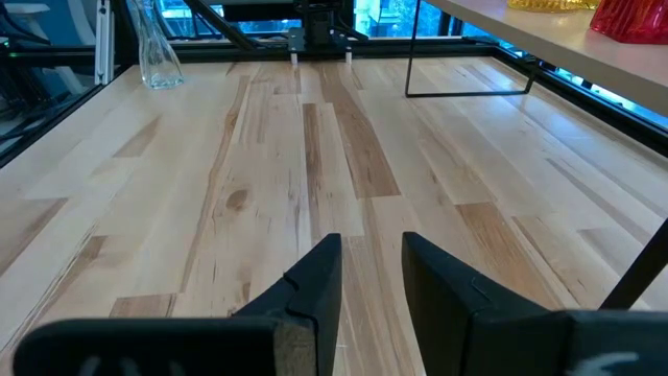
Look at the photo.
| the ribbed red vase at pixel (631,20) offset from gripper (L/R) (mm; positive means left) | -172 |
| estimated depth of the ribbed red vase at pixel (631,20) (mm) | 211 |
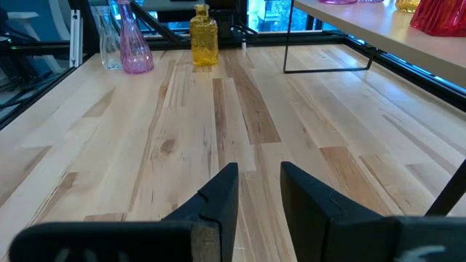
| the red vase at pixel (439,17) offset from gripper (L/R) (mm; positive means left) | -172 |
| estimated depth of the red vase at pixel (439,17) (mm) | 212 |
